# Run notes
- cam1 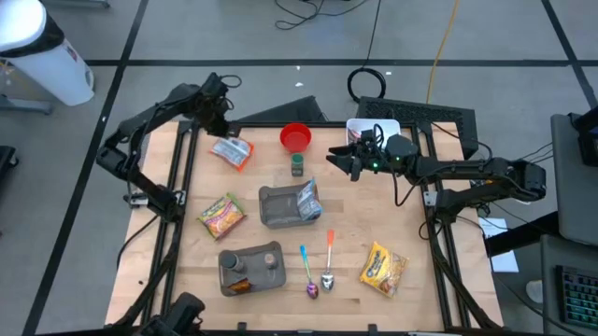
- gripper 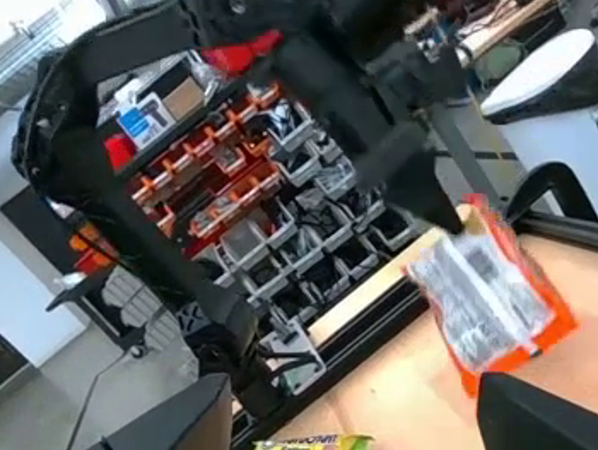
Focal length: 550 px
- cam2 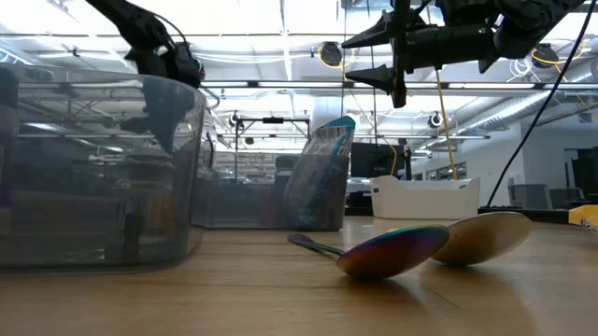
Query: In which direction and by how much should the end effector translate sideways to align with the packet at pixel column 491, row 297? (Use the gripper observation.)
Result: right: 14.7 cm
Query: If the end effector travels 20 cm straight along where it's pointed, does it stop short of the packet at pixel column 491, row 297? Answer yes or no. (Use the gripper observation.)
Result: yes
